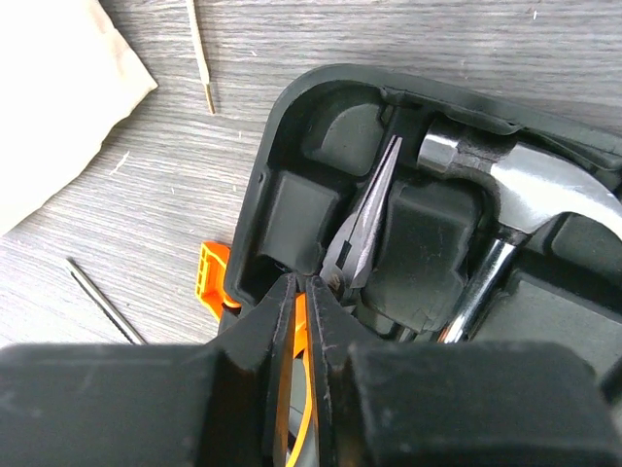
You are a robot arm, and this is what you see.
The camera sees the spot at pixel (251, 435) at a depth of 6.1 centimetres.
Relative to the camera, the spot at pixel (324, 143) sits at a depth of 15.6 centimetres.
The camera is separated from the spot at pixel (60, 394) by 3.2 centimetres.
Between the spot at pixel (165, 304) and the spot at pixel (558, 88), the lens is nearest to the spot at pixel (558, 88).
